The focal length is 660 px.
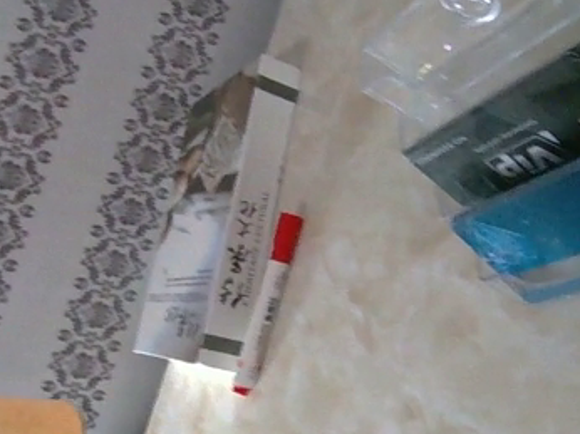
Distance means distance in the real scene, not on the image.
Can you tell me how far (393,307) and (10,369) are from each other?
0.464 metres

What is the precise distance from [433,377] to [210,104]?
401 millimetres

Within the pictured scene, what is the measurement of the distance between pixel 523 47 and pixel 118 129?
518 mm

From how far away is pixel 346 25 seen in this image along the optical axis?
0.546 metres

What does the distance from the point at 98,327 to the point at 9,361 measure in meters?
0.098

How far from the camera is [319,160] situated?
52.0 cm

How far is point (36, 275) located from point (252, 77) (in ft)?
1.015

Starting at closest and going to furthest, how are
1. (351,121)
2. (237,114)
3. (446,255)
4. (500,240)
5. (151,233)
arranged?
(500,240) < (446,255) < (351,121) < (237,114) < (151,233)

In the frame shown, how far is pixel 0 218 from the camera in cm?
65.0

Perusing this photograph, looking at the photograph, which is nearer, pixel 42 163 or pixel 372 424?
pixel 372 424

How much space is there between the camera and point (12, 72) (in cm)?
63.9

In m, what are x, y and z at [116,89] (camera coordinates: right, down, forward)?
(-0.184, -0.135, 0.687)

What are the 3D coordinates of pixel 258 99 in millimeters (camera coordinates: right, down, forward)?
(-28, -101, 569)

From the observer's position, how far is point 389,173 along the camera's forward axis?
0.435 metres

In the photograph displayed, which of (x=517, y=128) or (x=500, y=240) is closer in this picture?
(x=517, y=128)

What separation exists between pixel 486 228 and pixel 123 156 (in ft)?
1.625

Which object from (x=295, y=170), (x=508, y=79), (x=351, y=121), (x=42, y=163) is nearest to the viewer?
(x=508, y=79)

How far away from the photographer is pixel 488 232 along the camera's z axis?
0.935 ft

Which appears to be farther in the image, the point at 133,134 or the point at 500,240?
the point at 133,134

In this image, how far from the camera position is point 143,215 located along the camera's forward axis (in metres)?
0.715

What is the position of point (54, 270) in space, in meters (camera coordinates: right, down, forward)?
(-0.250, 0.057, 0.680)

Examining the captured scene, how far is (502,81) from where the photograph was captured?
25.4cm

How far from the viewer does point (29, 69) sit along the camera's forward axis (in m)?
0.646
